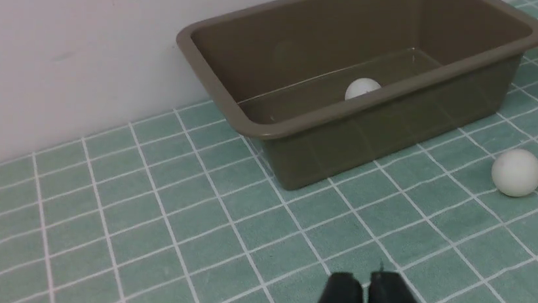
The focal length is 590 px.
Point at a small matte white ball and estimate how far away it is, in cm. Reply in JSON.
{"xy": [516, 168], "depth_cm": 48.5}
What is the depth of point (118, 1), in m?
0.574
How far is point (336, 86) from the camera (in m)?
0.669
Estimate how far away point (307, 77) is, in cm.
67.6
